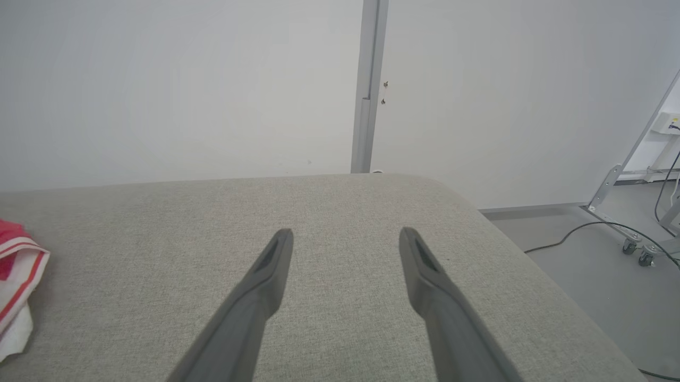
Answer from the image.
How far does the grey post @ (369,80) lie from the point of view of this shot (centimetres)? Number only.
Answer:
59.4
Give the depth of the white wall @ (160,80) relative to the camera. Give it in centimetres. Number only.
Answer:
46.5
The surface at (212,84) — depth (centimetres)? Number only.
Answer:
49.0
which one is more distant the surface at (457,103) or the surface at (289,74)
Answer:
surface at (457,103)
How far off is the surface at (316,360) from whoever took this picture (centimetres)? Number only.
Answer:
18.8
